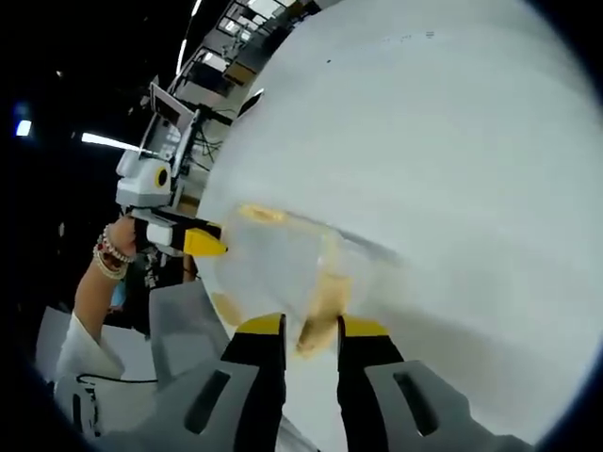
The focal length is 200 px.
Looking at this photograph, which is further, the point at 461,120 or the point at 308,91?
the point at 308,91

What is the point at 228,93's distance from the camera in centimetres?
403.9

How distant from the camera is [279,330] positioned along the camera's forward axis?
3.44 inches

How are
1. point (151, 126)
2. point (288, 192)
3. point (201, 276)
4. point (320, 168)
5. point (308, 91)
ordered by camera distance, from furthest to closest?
point (151, 126) → point (201, 276) → point (308, 91) → point (288, 192) → point (320, 168)

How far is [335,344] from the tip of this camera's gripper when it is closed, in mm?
78

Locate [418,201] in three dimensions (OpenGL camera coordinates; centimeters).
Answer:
(9.3, 2.3, -15.0)

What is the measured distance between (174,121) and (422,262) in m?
0.99

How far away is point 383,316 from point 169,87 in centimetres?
598.5

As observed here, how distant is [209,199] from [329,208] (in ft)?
1.67

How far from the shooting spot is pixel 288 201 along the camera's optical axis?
0.28 m

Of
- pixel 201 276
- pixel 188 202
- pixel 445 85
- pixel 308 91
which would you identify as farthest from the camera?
pixel 188 202

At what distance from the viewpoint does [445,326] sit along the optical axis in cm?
11.2

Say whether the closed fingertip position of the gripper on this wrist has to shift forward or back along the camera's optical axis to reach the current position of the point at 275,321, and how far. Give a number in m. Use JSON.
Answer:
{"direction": "back", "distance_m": 0.031}

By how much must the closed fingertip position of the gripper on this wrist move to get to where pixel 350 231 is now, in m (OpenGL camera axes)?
(0.031, 0.054, -0.067)

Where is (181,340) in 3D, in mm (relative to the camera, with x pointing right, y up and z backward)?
(-295, -258, -341)

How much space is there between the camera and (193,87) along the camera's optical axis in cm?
348.6

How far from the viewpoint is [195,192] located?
191.3 centimetres

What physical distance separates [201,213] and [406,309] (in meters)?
0.69

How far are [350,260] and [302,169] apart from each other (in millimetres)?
147

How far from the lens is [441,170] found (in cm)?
13.8

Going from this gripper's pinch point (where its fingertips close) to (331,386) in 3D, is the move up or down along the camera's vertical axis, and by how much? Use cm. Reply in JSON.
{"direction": "down", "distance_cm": 11.3}

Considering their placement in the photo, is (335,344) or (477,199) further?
(335,344)

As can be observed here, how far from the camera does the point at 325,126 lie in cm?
25.5

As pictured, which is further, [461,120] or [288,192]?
[288,192]

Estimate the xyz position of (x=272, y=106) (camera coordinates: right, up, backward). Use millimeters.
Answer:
(-86, 296, -411)

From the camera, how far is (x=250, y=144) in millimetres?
439

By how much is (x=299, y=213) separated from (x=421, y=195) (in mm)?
152
